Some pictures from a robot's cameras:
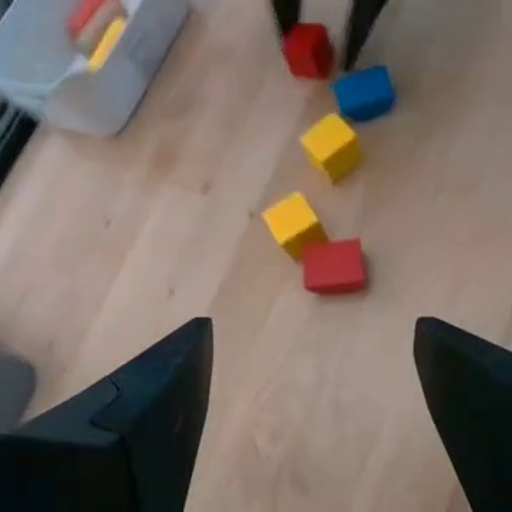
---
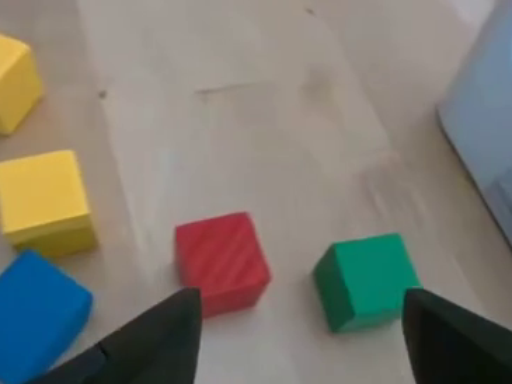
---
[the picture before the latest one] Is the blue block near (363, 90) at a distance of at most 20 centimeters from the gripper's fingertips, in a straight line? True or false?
false
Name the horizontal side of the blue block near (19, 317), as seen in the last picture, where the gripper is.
right
